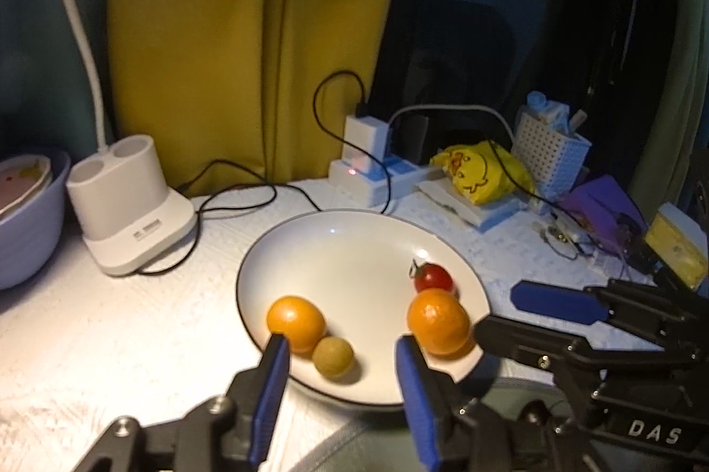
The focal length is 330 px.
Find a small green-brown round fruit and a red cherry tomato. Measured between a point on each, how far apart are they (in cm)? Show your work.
Small green-brown round fruit: pixel (332, 355), depth ≈ 17.7 cm
Red cherry tomato: pixel (427, 276), depth ≈ 23.3 cm
Difference in the image plane ≈ 8.0 cm
Depth difference = 23.3 − 17.7 = 5.6 cm
Distance = √(difference in the image plane² + depth difference²) = √(8.0² + 5.6²) = 9.8 cm
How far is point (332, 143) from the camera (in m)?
0.355
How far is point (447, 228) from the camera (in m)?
0.338
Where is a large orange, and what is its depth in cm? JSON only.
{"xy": [438, 322], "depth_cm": 18.9}
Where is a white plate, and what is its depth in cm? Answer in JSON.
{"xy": [347, 261], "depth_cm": 26.8}
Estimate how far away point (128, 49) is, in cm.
18.9
